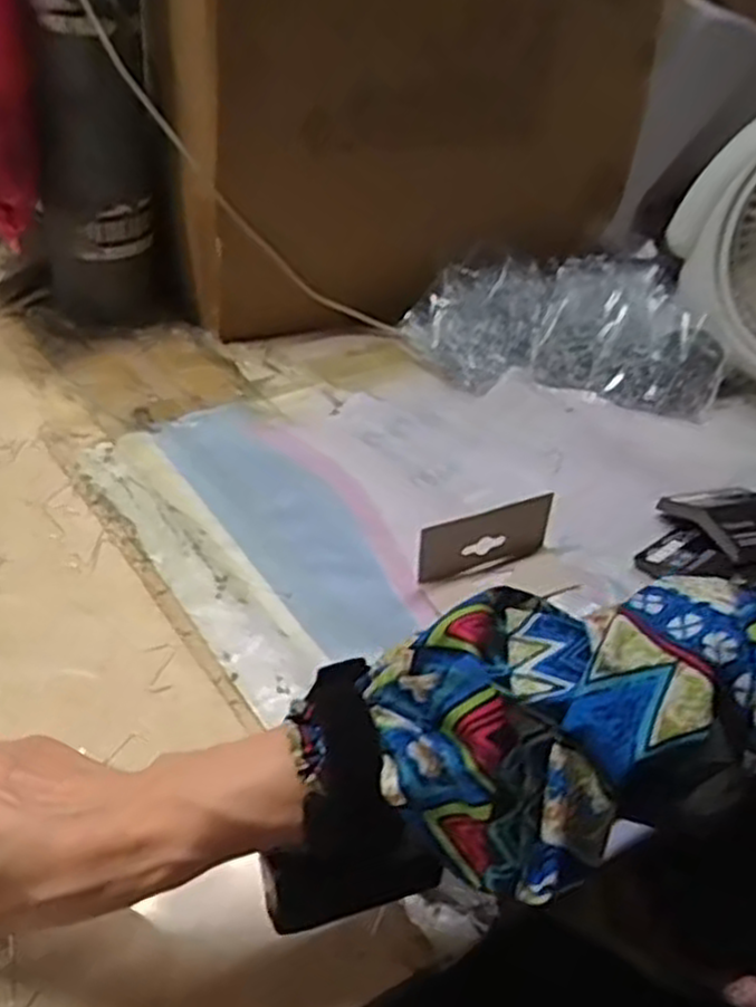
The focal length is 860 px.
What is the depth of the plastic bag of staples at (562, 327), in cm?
71.7
